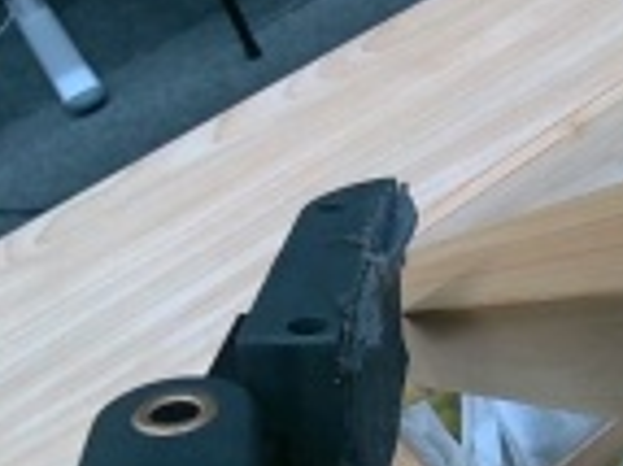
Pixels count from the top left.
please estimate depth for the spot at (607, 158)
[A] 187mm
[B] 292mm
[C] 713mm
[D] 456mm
B
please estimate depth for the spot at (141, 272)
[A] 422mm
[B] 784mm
A
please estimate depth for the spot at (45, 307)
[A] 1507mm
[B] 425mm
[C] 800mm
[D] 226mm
B
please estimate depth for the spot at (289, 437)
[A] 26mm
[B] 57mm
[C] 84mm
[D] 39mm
C
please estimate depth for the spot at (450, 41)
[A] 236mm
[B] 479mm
B
